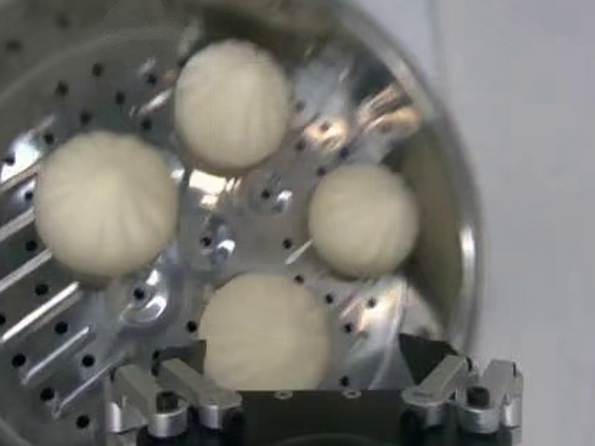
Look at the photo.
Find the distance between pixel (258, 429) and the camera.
14.4cm or so.
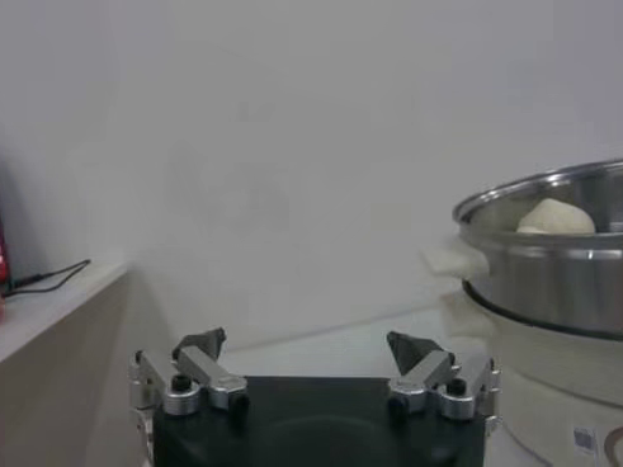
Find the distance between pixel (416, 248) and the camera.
70.3cm or so.
